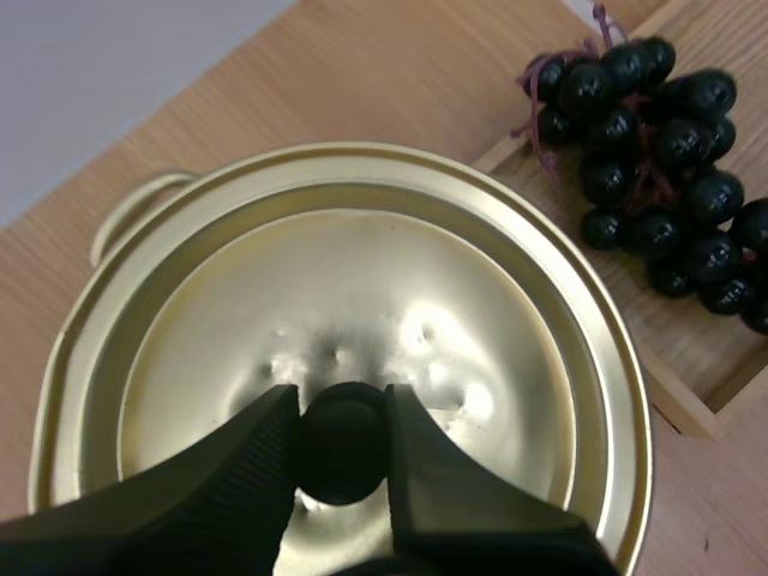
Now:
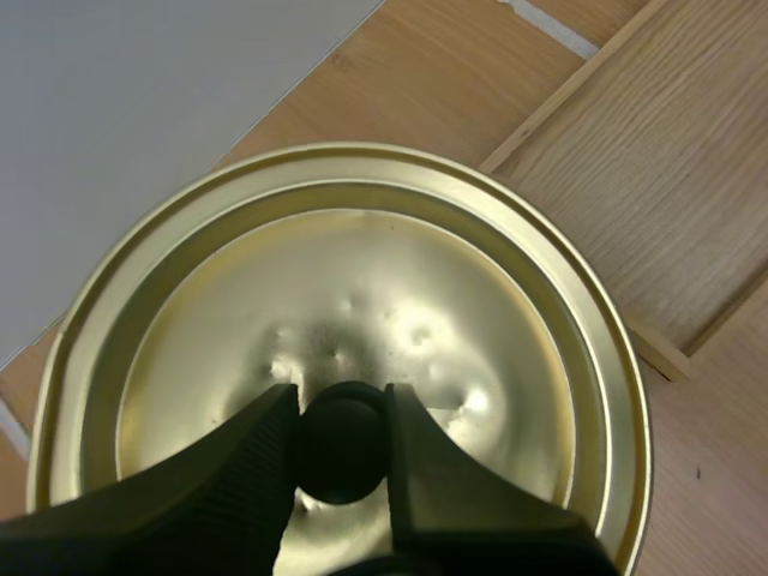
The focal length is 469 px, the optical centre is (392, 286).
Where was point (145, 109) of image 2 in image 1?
[53, 38]
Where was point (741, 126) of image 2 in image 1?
out of view
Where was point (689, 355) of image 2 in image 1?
[714, 410]
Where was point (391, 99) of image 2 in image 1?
[376, 63]
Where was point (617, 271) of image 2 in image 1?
[633, 300]
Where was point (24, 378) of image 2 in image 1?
out of view
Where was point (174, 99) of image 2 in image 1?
[94, 29]
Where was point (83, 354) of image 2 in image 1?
moved
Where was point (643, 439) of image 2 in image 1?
moved
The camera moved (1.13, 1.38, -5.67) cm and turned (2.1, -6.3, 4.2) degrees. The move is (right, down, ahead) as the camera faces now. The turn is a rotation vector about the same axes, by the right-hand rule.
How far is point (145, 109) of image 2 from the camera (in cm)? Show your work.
In image 1: (53, 38)
Lens distortion: small
Corrected for the turn = (53, 38) rotated by (-2.1, 6.3, -4.2) degrees = (116, 97)
Parallax in x = 116 − 145 = -29 px
Pixels from centre = 116 − 392 = -276 px
Depth = (focal length × move right − pixels from centre × move ahead) / parallax = (469 × 1.13 − (-276) × (-5.67)) / (-29) = (529.97 − 1564.92) / (-29) = -1034.95 / (-29) = 35.7 cm
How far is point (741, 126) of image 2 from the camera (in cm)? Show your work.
In image 1: out of view, so can't triangulate
Depth by eye ≈ 27.1 cm
